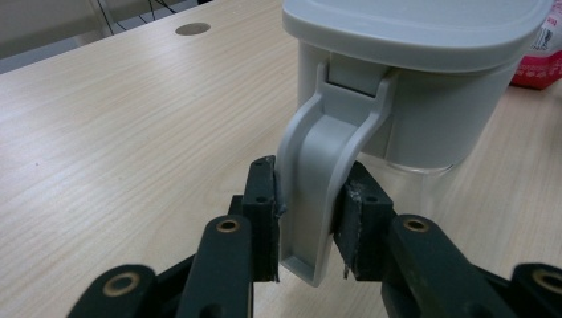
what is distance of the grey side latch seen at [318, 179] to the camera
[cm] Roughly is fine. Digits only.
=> 8
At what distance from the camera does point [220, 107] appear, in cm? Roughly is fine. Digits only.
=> 26
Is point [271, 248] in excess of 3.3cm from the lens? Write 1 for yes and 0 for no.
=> 1
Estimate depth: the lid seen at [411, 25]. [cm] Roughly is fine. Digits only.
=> 6
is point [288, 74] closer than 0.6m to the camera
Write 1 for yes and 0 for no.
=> 1
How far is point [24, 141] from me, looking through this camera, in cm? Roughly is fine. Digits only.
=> 23
